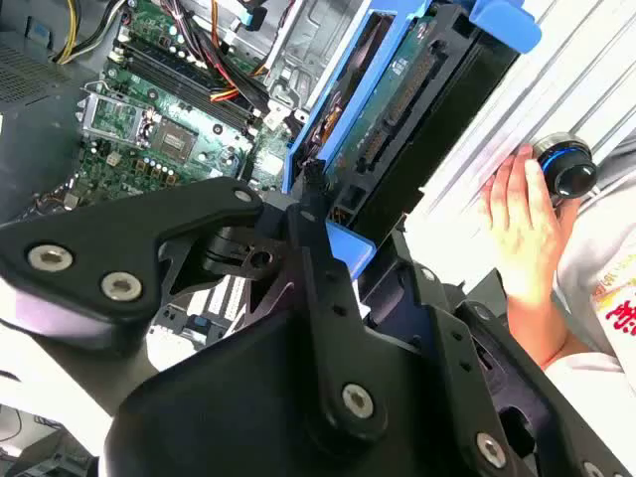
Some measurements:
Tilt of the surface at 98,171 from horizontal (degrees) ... 2
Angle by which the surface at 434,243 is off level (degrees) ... 0
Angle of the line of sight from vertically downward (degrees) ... 33
